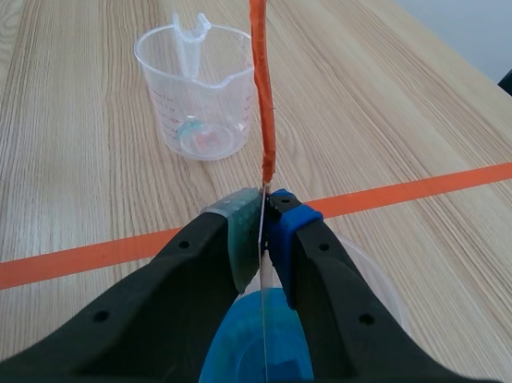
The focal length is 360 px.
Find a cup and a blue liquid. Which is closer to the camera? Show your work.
Cup: pixel (201, 89), depth: about 23.9 cm
Blue liquid: pixel (250, 365), depth: about 18.1 cm
Compare the depths: 18.1 < 23.9
Answer: blue liquid
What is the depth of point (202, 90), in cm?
24.0
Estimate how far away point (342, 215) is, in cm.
29.4
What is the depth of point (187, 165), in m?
0.31
